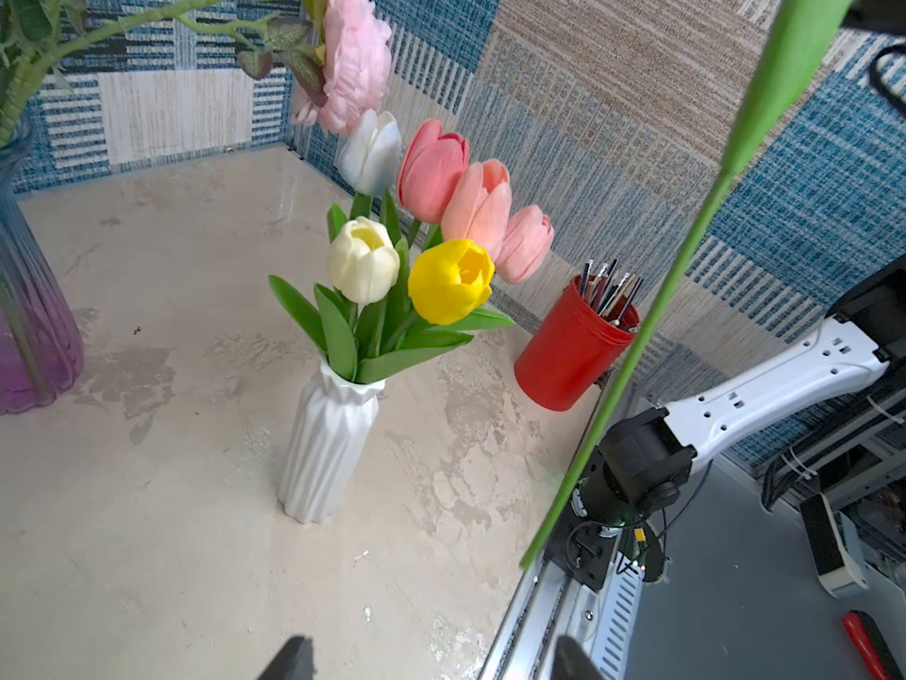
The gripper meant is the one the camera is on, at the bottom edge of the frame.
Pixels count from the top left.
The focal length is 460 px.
Question: Which is closer to the gripper's jaws: the white vase, or the white tulip located at (363, 255)?
Answer: The white tulip

Question: Up or down from the gripper's aim in the wrist cam: how far to the yellow tulip located at (450, 278)? (Unit: millimetres)
Answer: Up by 40 millimeters

Question: how far is the yellow tulip located at (450, 278) off the gripper centerline, left or right? (Unit: millimetres)
Answer: Right by 6 millimeters

